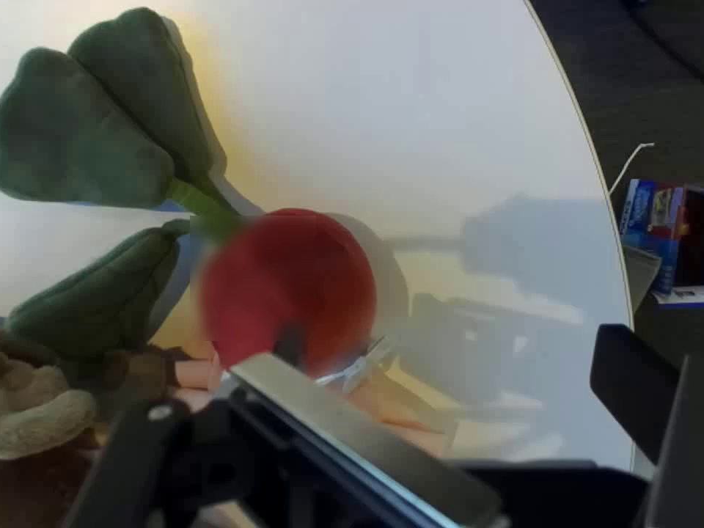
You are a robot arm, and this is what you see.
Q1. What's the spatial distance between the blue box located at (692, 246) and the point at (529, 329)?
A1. Looks like 114.6 centimeters.

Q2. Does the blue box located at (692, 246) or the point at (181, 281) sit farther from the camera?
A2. The blue box located at (692, 246) is deeper.

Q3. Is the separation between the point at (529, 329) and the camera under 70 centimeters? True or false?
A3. True.

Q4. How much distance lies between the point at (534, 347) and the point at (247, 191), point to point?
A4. It's about 17.1 centimeters.

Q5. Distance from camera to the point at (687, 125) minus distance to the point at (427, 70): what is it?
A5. Roughly 93.2 centimeters.

